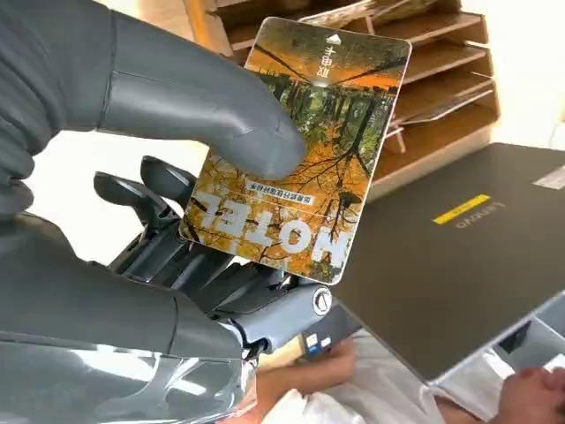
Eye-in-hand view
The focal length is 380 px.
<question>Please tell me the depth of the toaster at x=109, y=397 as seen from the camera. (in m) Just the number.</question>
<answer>toaster not visible</answer>
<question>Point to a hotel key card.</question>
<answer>x=331, y=150</answer>
